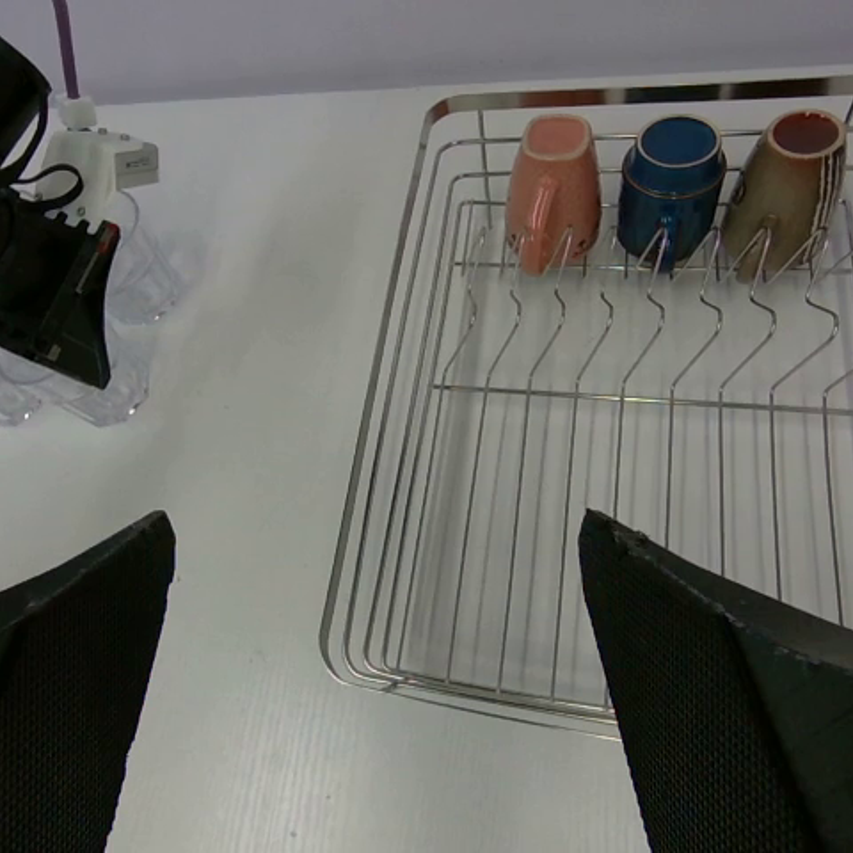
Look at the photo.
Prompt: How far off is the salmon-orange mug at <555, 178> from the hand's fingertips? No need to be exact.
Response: approx. 0.37 m

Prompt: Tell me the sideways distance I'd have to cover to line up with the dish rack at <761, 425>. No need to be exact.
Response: 0.25 m right

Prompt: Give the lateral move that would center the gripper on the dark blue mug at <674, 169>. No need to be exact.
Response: 0.19 m right

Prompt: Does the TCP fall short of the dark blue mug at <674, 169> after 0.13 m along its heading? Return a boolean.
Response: true

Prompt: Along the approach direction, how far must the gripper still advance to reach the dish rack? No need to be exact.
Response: approx. 0.21 m

